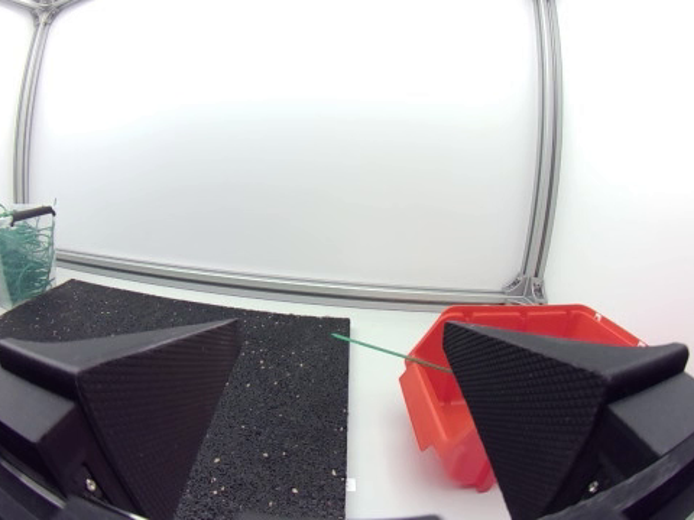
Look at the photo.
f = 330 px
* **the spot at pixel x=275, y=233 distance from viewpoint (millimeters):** 628
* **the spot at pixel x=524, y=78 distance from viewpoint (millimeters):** 530
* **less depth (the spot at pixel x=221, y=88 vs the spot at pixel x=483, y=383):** spot at pixel x=483, y=383
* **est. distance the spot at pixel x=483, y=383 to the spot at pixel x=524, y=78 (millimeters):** 684
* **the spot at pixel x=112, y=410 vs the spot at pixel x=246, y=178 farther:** spot at pixel x=246, y=178
